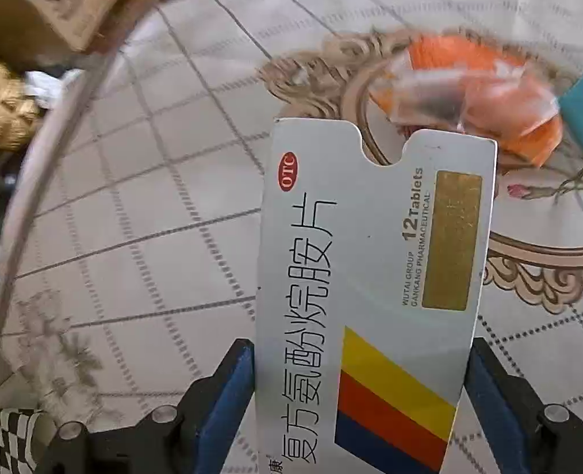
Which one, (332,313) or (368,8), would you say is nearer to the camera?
(332,313)

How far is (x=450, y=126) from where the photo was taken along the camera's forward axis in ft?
0.71

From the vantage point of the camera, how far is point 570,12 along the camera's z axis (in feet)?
0.72

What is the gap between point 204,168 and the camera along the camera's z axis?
24.6 cm

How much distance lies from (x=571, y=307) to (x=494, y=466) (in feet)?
0.36

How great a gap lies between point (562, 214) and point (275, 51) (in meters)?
0.25

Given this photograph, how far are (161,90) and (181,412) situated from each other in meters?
0.28

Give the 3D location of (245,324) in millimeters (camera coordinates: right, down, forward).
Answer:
(-29, 52, 211)

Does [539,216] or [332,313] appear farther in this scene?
[539,216]

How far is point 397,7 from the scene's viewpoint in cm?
25.2

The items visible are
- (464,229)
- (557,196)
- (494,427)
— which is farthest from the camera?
(557,196)

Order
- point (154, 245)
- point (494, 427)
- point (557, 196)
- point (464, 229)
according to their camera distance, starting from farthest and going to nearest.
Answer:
point (154, 245)
point (557, 196)
point (464, 229)
point (494, 427)

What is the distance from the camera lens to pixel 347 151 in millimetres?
98

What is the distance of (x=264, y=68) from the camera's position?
259mm

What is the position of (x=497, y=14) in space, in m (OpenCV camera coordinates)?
(0.172, -0.206, 0.232)

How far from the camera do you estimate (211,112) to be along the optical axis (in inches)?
10.18

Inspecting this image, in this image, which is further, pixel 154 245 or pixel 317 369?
pixel 154 245

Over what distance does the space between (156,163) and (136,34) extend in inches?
7.28

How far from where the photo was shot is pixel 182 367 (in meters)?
0.21

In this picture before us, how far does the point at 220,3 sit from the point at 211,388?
350 millimetres

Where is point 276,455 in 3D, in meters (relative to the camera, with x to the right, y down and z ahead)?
(-0.009, 0.077, 0.110)

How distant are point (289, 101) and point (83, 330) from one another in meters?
0.23

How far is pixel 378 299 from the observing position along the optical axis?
0.325 feet
